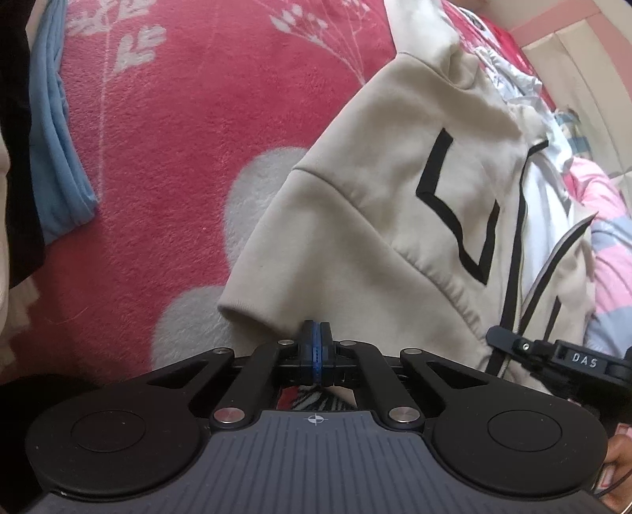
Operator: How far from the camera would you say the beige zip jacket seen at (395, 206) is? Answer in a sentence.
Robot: I'd estimate 7.5 in.
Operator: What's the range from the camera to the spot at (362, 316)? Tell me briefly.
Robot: Close to 6.5 in.
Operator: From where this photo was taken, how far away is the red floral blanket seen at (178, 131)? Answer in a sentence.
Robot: I'd say 5.1 in.
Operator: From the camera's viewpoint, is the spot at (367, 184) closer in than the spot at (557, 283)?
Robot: Yep
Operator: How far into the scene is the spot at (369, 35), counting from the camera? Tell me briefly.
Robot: 9.0 in, roughly.
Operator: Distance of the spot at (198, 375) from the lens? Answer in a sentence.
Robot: That's 3.0 in.
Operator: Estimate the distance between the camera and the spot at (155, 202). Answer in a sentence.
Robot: It's 4.8 in away.
